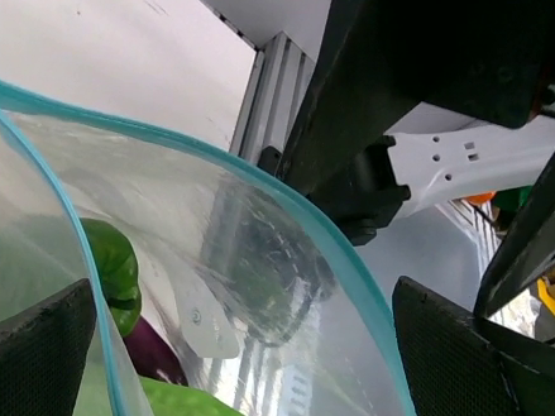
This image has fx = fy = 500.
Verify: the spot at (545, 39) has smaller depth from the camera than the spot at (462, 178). Yes
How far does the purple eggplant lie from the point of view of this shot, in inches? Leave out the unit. 12.4
